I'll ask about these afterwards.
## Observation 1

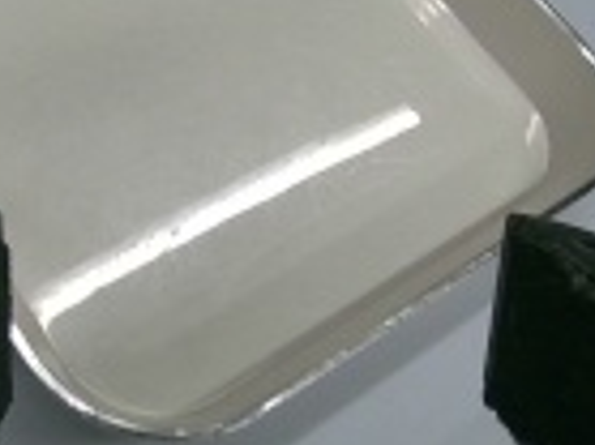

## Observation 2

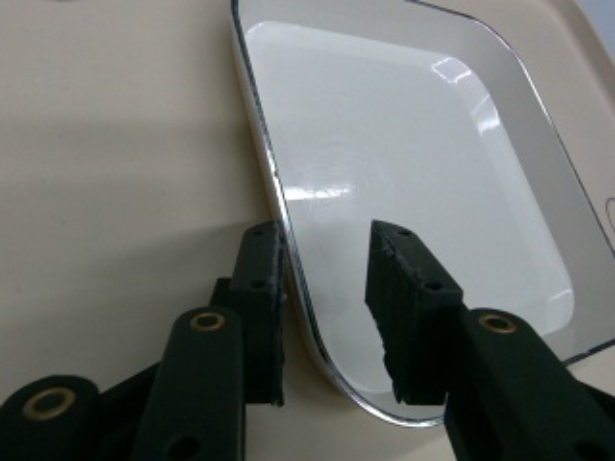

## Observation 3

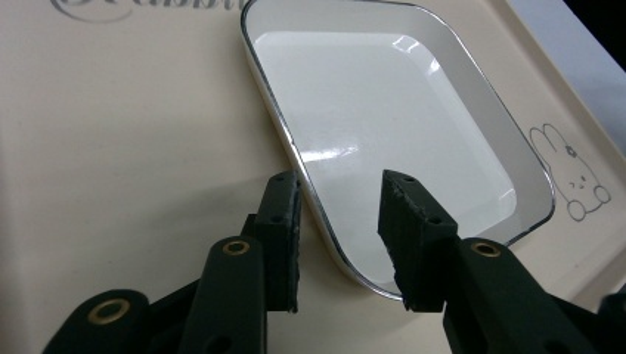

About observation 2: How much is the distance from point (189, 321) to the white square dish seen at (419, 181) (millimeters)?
128mm

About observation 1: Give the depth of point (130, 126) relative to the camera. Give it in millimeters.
214mm

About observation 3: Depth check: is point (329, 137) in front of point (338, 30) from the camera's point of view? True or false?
true

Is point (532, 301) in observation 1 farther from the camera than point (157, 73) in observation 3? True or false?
false

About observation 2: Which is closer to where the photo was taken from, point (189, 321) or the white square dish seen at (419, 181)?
point (189, 321)

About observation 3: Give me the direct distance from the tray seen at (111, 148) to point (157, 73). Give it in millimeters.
41mm

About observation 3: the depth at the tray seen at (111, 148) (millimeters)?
118mm

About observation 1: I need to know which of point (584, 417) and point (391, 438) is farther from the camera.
point (391, 438)

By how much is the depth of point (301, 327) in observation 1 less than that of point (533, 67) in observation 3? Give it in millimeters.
85mm

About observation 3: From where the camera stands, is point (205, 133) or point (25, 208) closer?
point (25, 208)

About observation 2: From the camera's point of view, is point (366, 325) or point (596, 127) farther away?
point (596, 127)

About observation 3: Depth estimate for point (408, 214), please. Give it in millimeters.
83mm

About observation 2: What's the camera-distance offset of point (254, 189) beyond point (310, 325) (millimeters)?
39mm

